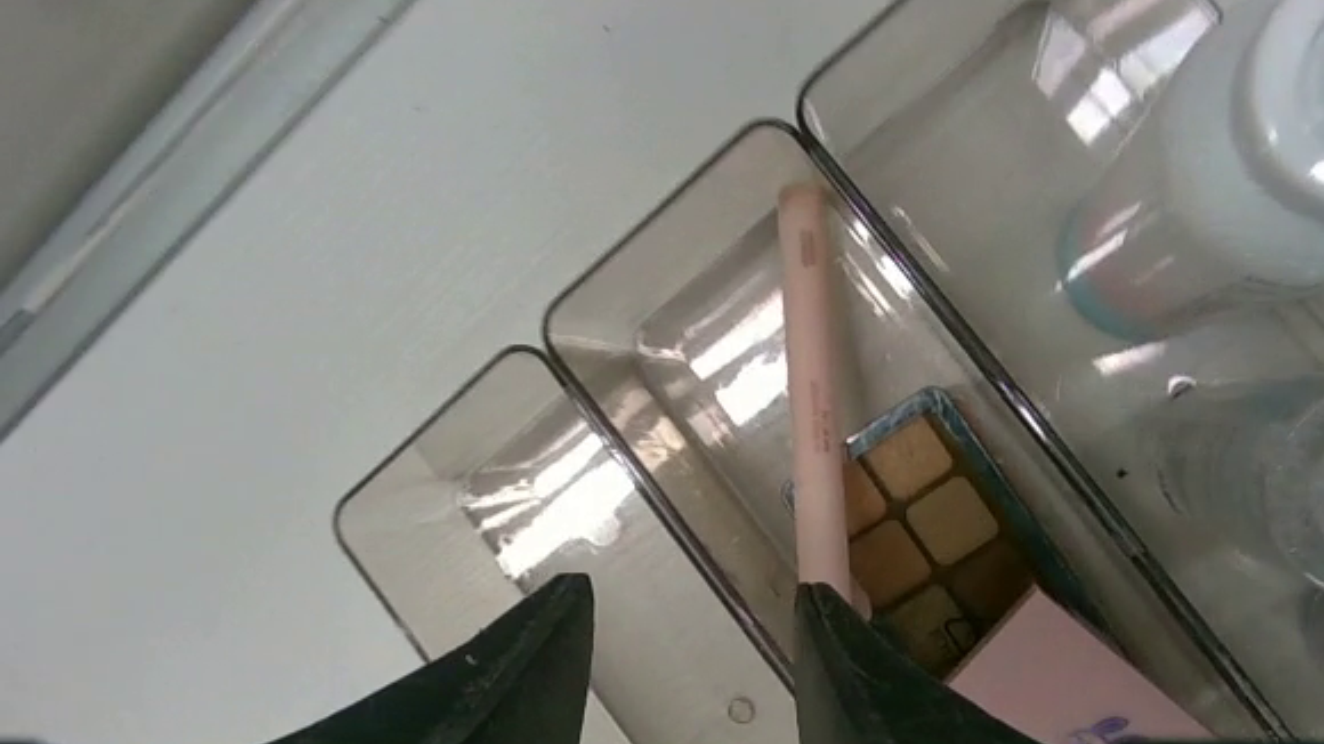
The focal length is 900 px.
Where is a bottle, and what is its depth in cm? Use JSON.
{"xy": [1290, 167], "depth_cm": 10.9}
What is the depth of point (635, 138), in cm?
26.7
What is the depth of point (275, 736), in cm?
32.1
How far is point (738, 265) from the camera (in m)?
0.26
